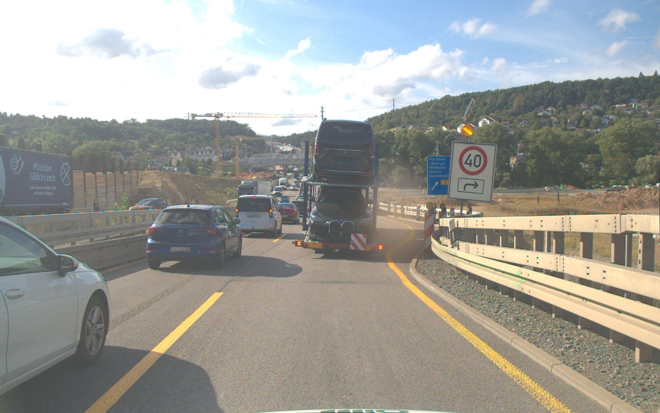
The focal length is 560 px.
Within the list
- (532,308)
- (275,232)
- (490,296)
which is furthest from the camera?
(275,232)

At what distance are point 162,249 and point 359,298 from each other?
5083 millimetres

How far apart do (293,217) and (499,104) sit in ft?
81.7

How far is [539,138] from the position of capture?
15.0 m

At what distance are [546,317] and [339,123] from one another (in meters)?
9.76

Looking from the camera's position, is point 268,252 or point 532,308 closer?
point 532,308

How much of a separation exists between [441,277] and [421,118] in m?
6.10

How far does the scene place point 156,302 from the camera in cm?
868

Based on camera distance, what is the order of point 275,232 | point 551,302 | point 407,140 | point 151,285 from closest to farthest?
point 551,302 < point 151,285 < point 407,140 < point 275,232

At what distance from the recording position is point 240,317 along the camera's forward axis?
7.59 metres

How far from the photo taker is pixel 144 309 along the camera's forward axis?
8.11 metres

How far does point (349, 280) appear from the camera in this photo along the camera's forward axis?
11.3 meters

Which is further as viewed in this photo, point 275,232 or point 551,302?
point 275,232

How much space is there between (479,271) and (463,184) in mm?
7220

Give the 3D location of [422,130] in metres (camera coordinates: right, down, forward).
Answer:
(2.52, -2.01, 16.10)

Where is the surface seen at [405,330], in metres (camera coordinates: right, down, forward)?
(0.87, 1.50, 6.87)

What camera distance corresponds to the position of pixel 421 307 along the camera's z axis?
858 cm

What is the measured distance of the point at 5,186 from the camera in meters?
28.5

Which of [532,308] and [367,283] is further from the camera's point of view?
[367,283]

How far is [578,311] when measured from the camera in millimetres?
5790

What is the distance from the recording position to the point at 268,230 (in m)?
23.9

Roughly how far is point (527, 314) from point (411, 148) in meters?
9.11

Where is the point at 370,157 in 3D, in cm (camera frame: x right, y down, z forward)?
(102, -125, 1597)
